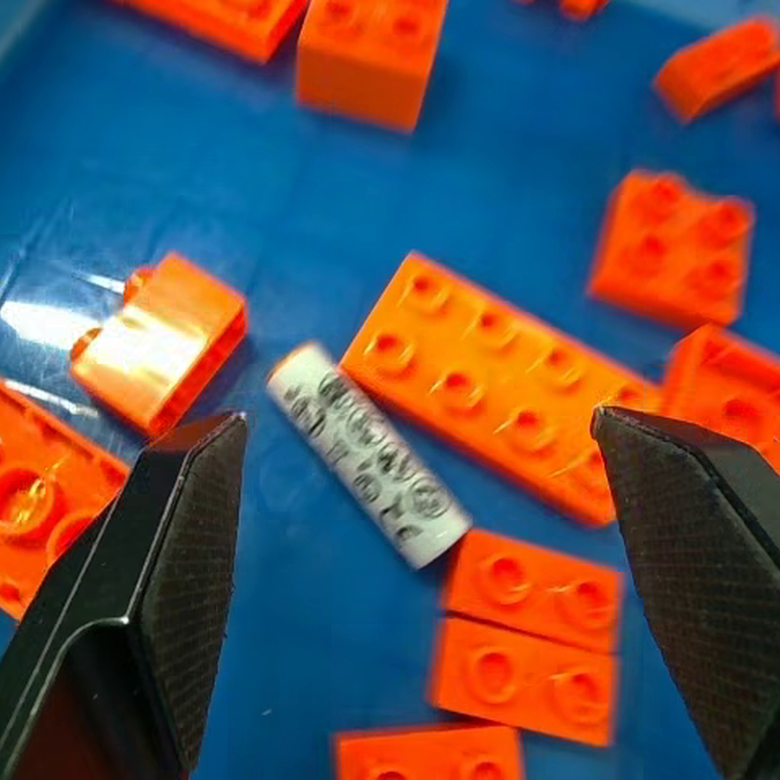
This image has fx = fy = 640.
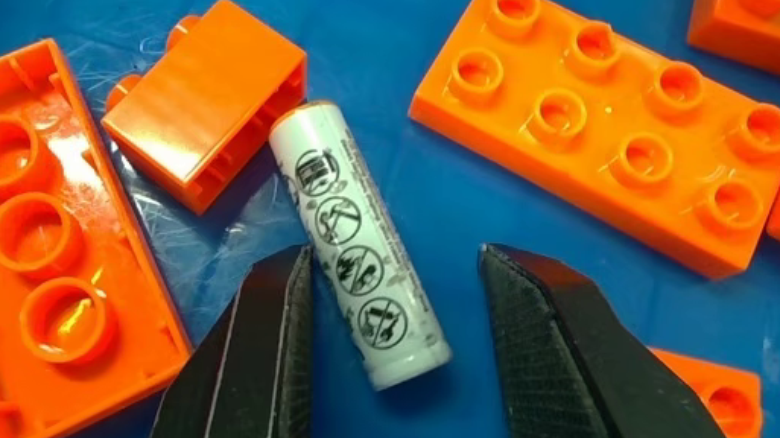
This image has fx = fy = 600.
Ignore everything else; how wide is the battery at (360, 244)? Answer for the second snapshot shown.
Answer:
It's about 13 mm across.
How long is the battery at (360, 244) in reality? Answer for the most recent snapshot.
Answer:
Probably 47 mm.
